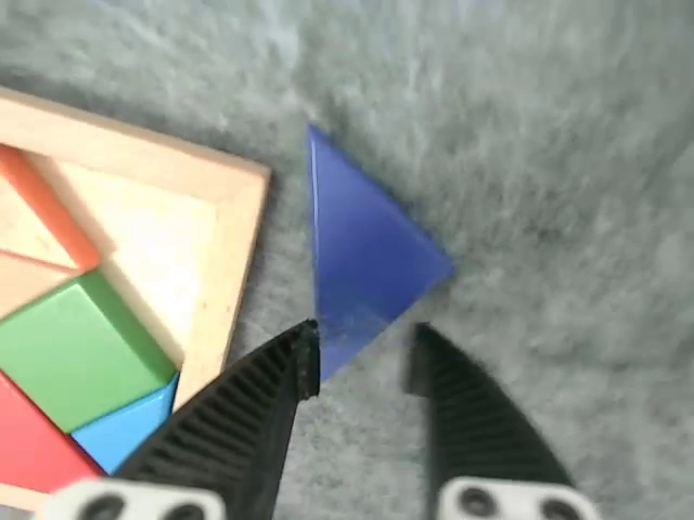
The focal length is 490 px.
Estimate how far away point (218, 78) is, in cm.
11.7
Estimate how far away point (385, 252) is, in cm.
12.3
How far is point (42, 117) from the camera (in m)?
0.112
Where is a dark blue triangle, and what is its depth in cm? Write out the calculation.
Location: (362, 255)
Opposite edges: (313, 258), (449, 257)
Span in pixels = sqrt((449 - 313)**2 + (258 - 257)**2) = 136 px
Physical span ~ 3.4 cm
Depth = focal length * physical span / span in pixels = 490 * 3.4 / 136 = 12.2 cm
